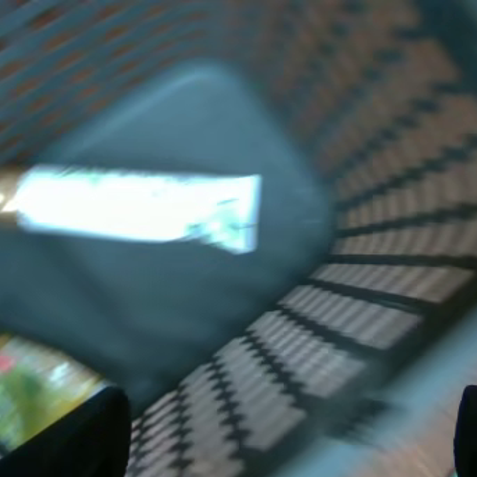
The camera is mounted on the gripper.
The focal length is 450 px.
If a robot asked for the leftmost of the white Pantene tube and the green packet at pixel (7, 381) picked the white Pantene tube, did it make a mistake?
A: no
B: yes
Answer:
B
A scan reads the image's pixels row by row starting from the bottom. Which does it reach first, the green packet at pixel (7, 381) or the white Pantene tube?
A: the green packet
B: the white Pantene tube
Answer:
A
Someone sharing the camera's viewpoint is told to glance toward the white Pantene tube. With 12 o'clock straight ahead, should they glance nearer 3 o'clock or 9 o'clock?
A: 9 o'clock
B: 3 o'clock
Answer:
A
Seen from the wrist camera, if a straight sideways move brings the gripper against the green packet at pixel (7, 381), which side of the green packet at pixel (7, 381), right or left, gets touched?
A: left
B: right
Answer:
B
